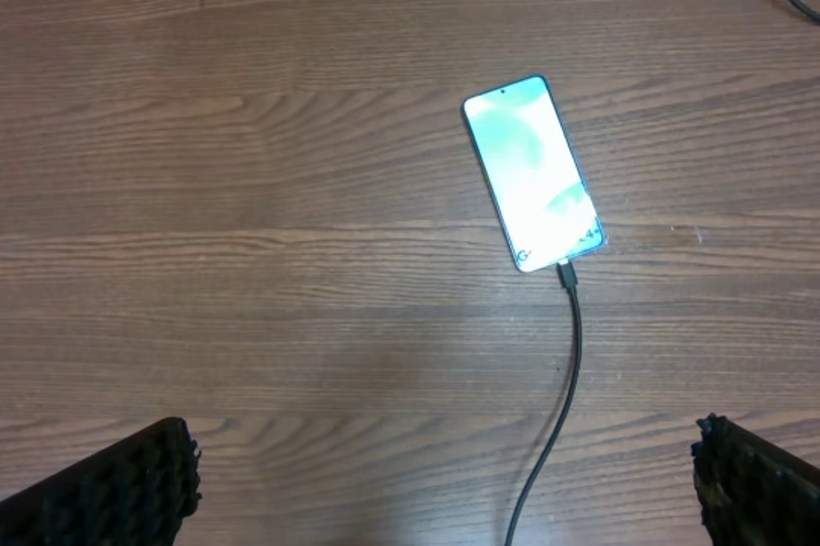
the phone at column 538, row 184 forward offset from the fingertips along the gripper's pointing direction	13.0 inches
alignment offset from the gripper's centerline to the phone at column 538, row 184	3.5 inches to the right and 1.6 inches down
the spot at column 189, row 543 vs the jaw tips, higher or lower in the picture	lower
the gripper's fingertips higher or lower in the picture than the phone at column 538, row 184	lower
